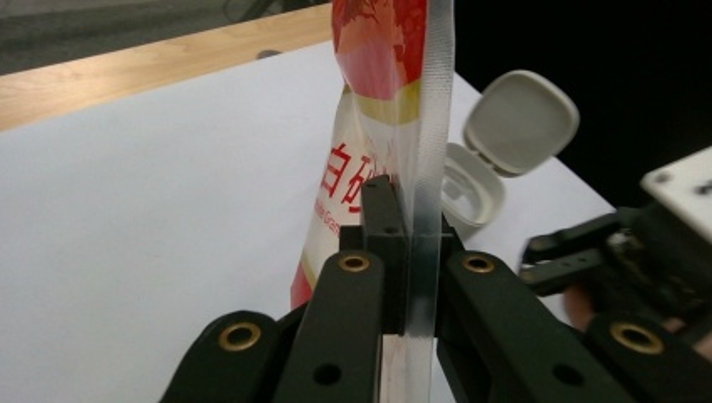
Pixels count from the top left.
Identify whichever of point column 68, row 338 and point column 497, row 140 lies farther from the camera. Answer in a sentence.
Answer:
Of point column 68, row 338 and point column 497, row 140, the one farther from the camera is point column 497, row 140.
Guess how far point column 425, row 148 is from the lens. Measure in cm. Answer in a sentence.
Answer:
From the lens, point column 425, row 148 is about 8.1 cm away.
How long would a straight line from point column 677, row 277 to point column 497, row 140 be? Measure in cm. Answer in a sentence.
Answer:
The actual distance between point column 677, row 277 and point column 497, row 140 is close to 17.2 cm.
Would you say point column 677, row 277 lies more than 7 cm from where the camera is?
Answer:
Yep
